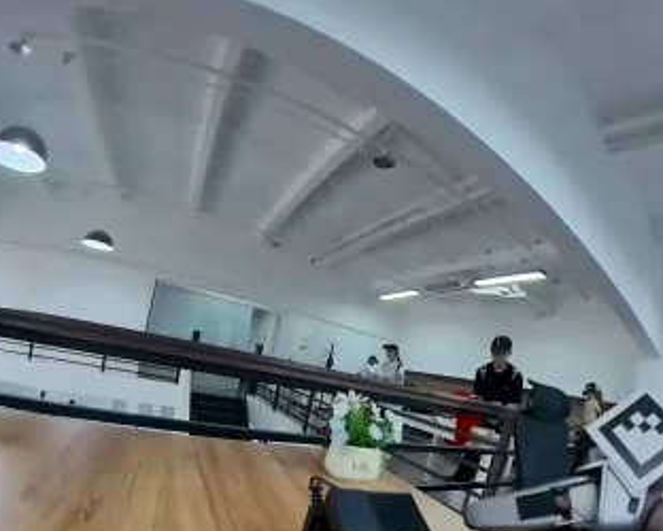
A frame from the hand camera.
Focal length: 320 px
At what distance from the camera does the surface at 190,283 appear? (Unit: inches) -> 227.9 inches.
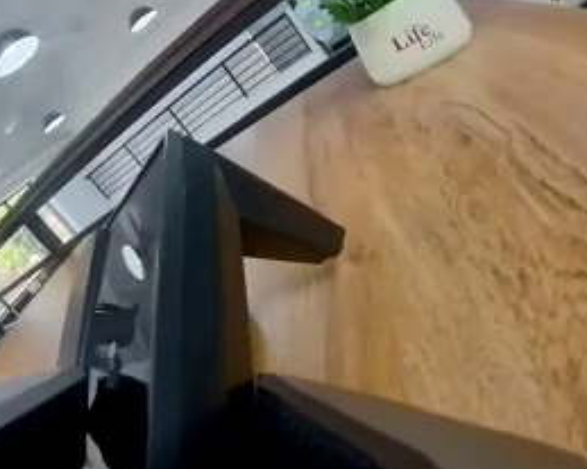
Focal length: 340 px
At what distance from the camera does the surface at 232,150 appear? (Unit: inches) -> 25.2 inches.
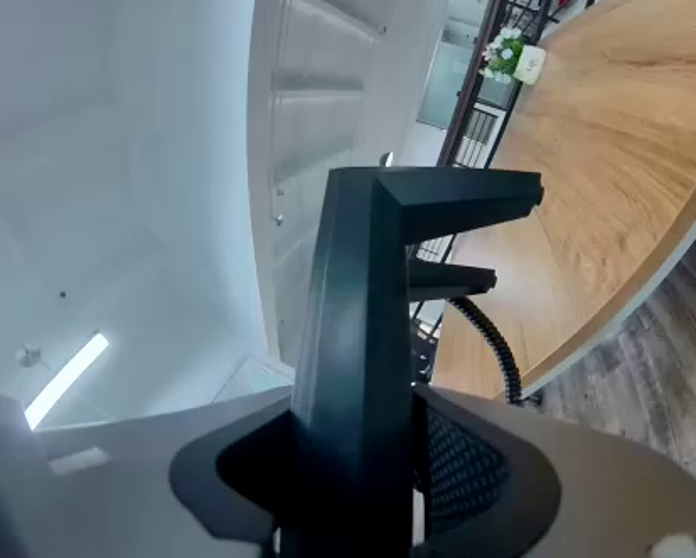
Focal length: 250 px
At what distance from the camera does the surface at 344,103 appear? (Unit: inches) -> 195.1 inches.
